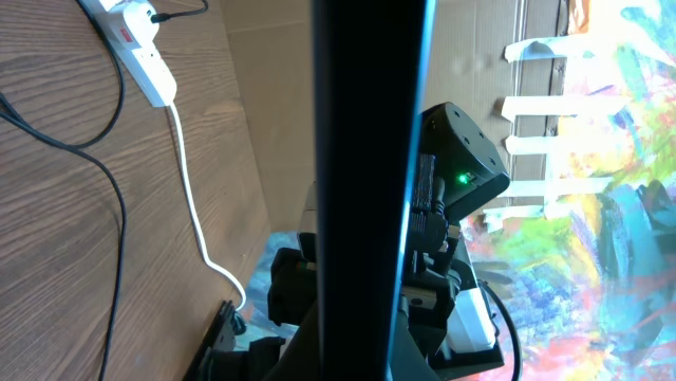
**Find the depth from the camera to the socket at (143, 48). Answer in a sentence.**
It's 48.7 cm away.

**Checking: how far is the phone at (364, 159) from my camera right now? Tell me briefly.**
Close to 4.7 cm.

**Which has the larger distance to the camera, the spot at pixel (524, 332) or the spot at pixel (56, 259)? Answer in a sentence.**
My answer is the spot at pixel (524, 332).

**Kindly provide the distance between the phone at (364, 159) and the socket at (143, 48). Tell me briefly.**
56.1 cm

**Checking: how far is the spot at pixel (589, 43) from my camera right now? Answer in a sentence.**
The depth is 86.0 cm.

